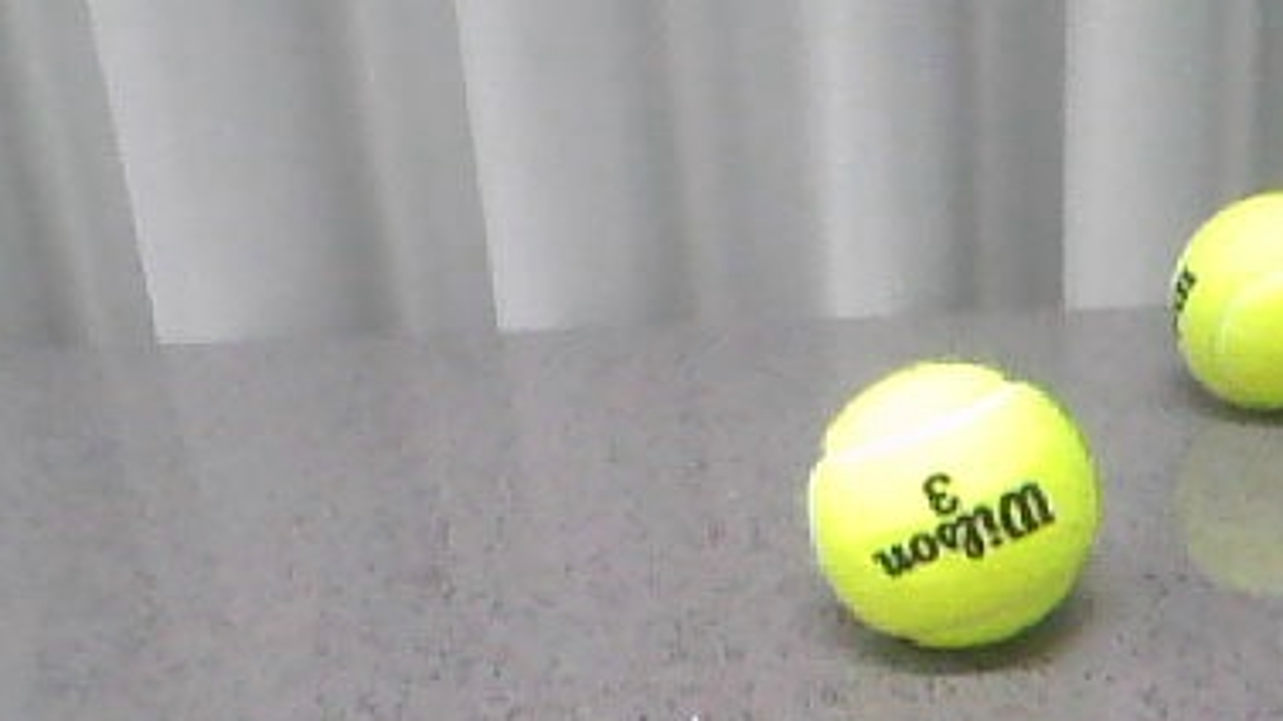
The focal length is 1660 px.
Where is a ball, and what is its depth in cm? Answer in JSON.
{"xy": [957, 477], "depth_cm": 38.5}
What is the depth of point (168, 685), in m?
0.44
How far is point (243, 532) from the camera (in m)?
0.54
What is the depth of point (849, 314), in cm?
68.7
